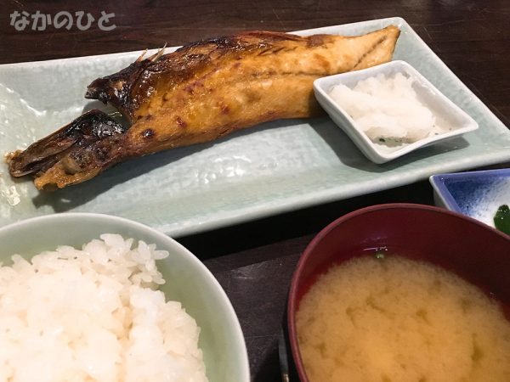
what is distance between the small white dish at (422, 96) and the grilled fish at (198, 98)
Around 0.137 m

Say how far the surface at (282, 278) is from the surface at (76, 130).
Around 0.132 m

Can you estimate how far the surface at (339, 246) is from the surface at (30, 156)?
Around 0.174 m

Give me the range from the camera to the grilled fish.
Around 0.405 m

